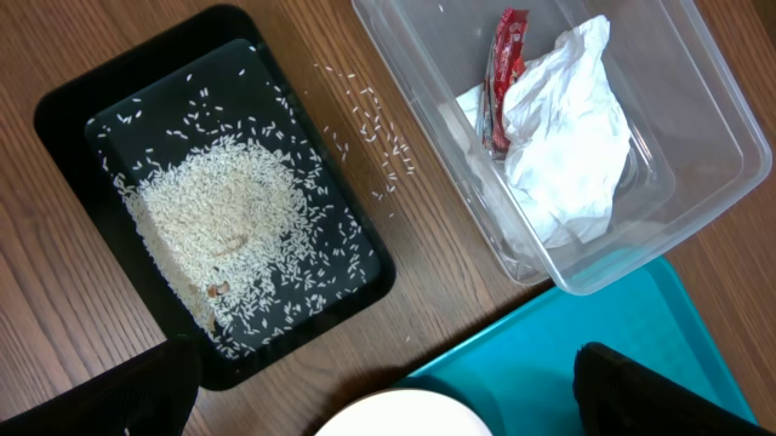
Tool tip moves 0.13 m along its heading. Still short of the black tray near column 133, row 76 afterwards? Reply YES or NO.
YES.
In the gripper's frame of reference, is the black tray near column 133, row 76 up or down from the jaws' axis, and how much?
Up by 0.036 m.
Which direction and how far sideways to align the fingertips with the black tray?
Left by 0.217 m.
